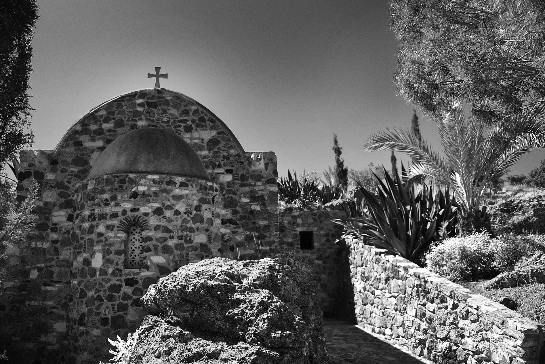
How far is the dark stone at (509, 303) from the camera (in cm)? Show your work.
Opposite edges: (500, 298), (517, 307)
True size ~ 27.2 cm
Size in pixels = sqrt((517 - 500)**2 + (307 - 298)**2) = 19 px
Focal length ~ 390 px
Depth = focal length * true size / size in pixels = 390 * 27.2 / 19 = 558.3 cm
